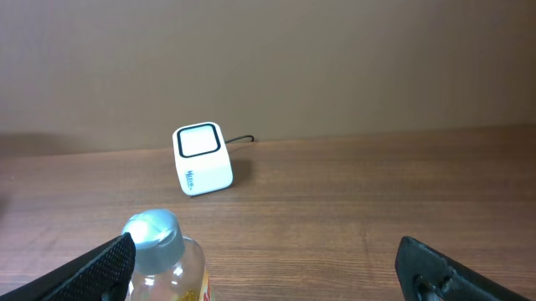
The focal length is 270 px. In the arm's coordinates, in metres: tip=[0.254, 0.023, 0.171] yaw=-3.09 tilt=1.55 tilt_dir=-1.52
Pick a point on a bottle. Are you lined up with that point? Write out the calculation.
Bottle: at (168, 280)
Going straight down, the gripper lands: below the picture
Error right in the picture ≈ -0.060 m
Error up in the picture ≈ 0.034 m
Picture right, in the arm's axes = (cos(yaw), sin(yaw)) = (cos(-3.09), sin(-3.09)) = (-0.999, -0.052)
Picture up, in the arm's axes = (-sin(yaw), cos(yaw)) = (0.052, -0.999)
Move = error right × picture right + error up × picture up = -0.060 × (-0.999, -0.052) + 0.034 × (0.052, -0.999) = (0.062, -0.031) m
Goal = tip + move = (0.254, 0.023) + (0.062, -0.031) = (0.316, -0.008) m
Length of the move = √(0.062² + (-0.031)²) = 0.069 m
Lined up (within 0.02 m)? 0.069 ≥ 0.02, so no
